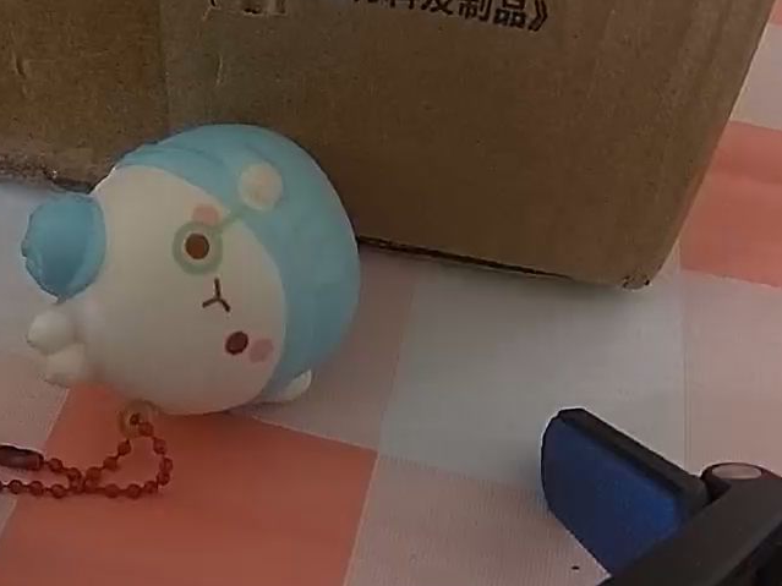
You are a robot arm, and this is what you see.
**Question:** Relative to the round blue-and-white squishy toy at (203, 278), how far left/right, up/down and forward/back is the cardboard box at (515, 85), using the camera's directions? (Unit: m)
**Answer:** Right by 0.049 m, up by 0.030 m, forward by 0.016 m.

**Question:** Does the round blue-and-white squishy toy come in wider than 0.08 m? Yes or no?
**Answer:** No.

